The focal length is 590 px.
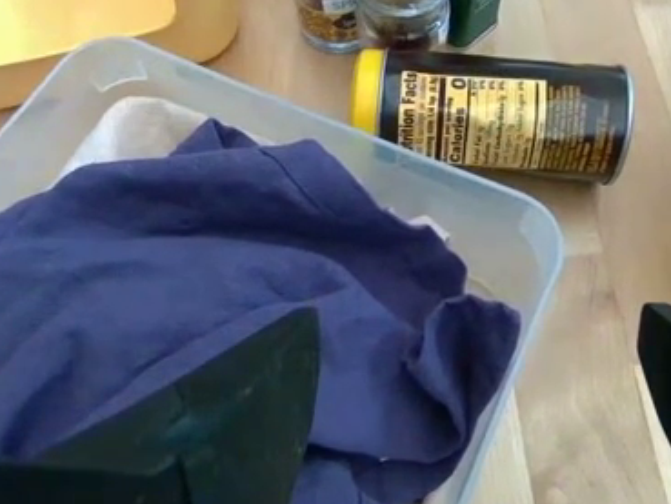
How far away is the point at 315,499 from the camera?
0.477ft

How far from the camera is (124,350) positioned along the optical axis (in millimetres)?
164

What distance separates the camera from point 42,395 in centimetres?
16.2

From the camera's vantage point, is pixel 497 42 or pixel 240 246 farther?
pixel 497 42

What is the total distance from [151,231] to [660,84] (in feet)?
0.784

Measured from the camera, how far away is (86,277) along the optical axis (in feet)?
0.591

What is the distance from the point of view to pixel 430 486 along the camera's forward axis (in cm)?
18.7

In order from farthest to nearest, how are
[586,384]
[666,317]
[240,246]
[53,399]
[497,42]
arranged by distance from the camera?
[497,42]
[586,384]
[240,246]
[53,399]
[666,317]

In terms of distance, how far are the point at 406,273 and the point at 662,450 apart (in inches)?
4.64

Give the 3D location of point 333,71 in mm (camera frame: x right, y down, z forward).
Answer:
(0, -88, 292)

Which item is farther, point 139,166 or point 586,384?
point 586,384

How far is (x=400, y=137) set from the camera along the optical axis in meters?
0.229

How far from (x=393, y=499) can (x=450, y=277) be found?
7.2 centimetres

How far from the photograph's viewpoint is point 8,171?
215 mm

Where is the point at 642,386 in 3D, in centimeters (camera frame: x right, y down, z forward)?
(11.8, 5.2, 21.5)

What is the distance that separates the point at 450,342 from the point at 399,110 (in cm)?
9.7

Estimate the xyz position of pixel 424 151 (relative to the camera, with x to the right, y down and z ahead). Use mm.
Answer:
(36, -40, 232)

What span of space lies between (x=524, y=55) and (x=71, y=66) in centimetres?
19.8

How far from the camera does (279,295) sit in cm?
17.7

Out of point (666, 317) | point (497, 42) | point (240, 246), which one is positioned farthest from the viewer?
point (497, 42)

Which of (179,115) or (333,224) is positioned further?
(179,115)

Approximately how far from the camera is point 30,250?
0.186 meters

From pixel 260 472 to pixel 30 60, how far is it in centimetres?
24.2
